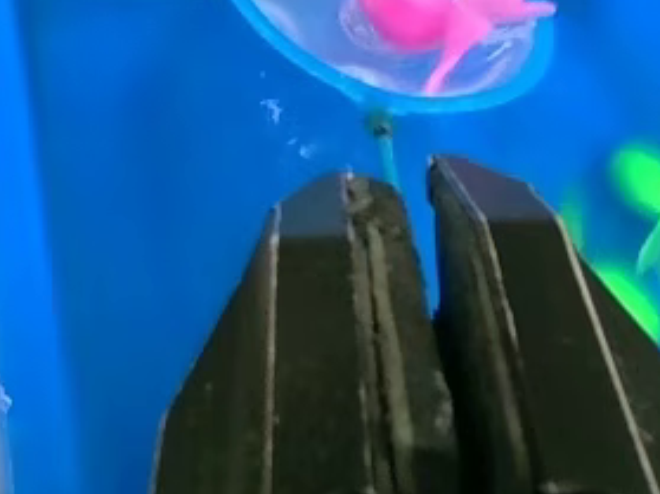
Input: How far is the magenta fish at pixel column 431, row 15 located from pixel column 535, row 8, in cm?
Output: 2.3
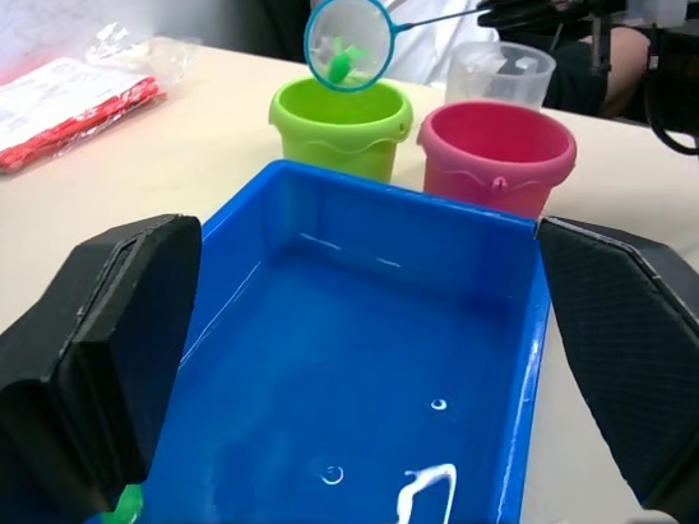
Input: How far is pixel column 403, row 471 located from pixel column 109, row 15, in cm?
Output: 73.4
